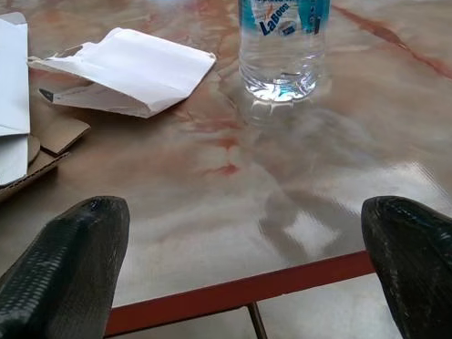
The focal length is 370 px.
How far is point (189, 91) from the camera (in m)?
0.257
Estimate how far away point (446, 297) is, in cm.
6.5
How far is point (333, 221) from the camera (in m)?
0.158
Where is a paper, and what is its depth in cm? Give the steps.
Position in the image: (140, 74)
Endpoints: (45, 59), (198, 83)
Size in pixels = √((198 - 45)² + (83 - 59)²) = 155 px
Physical size ≈ 10.0 cm
Depth = focal length × physical size / size in pixels = 370 × 10.0 / 155 = 23.9 cm
